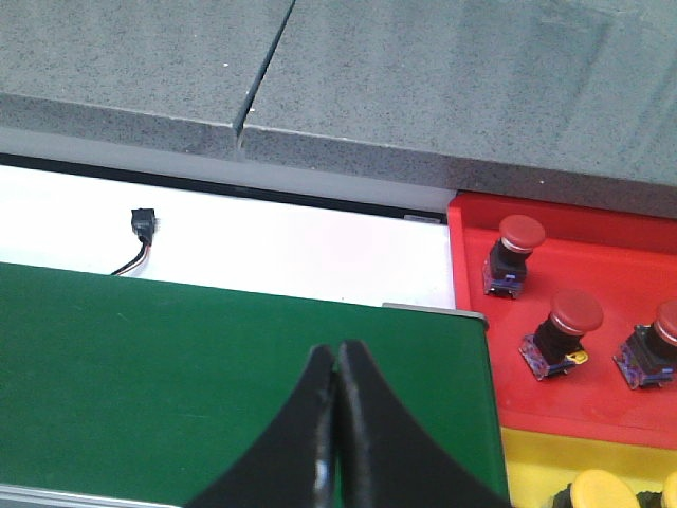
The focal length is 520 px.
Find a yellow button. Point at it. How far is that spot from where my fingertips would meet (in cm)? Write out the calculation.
Where the fingertips would meet: at (348, 385), depth ≈ 11.7 cm
Yellow button: at (596, 487), depth ≈ 29.6 cm
Ahead = object depth - fingertip depth = 29.6 - 11.7 = 17.9 cm
Right of the fingertips ≈ 14.4 cm
Down from the fingertips ≈ 10.6 cm
Distance = √(ahead² + right² + down²) = √(17.9² + 14.4² + 10.6²) = 25.3 cm
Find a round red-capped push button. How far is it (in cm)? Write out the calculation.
Location: (577, 312)
Edge pixels: (551, 312), (602, 312)
Span in the image = 602 - 551 = 51 px
Actual span ≈ 3.6 cm
Depth = focal length · actual span / span in the image = 520 · 3.6 / 51 = 36.7 cm
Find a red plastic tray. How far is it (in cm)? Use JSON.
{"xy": [617, 256], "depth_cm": 53.8}
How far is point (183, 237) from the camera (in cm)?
50.8
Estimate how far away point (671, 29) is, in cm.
75.4
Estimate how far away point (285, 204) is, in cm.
55.4
